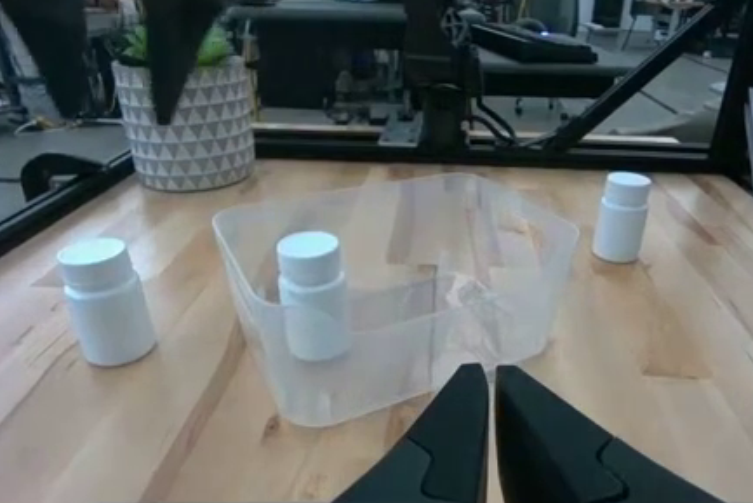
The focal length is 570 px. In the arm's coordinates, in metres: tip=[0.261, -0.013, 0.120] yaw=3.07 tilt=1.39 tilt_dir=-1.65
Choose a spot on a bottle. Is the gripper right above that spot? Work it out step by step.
Bottle: pixel (112, 322)
Where the gripper would land: below the image
Offset right in the image ≈ -0.203 m
Offset up in the image ≈ 0.196 m
Image right, in the arm's axes = (cos(yaw), sin(yaw)) = (cos(3.07), sin(3.07)) = (-0.997, 0.072)
Image up, in the arm's axes = (-sin(yaw), cos(yaw)) = (-0.072, -0.997)
Move = offset right × image right + offset up × image up = -0.203 × (-0.997, 0.072) + 0.196 × (-0.072, -0.997) = (0.188, -0.210) m
Target = tip + move = (0.261, -0.013) + (0.188, -0.210) = (0.449, -0.223) m
Length of the move = √(0.188² + (-0.210)²) = 0.282 m
Lined up (within 0.02 m)? 0.282 ≥ 0.02, so no
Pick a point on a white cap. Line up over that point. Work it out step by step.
White cap: pixel (308, 249)
Where the gripper would land: below the image
Offset right in the image ≈ -0.082 m
Offset up in the image ≈ 0.201 m
Image right, in the arm's axes = (cos(yaw), sin(yaw)) = (cos(3.07), sin(3.07)) = (-0.997, 0.072)
Image up, in the arm's axes = (-sin(yaw), cos(yaw)) = (-0.072, -0.997)
Move = offset right × image right + offset up × image up = -0.082 × (-0.997, 0.072) + 0.201 × (-0.072, -0.997) = (0.067, -0.206) m
Target = tip + move = (0.261, -0.013) + (0.067, -0.206) = (0.328, -0.219) m
Length of the move = √(0.067² + (-0.206)²) = 0.217 m
Lined up already (within 0.02 m)? 0.217 ≥ 0.02, so no
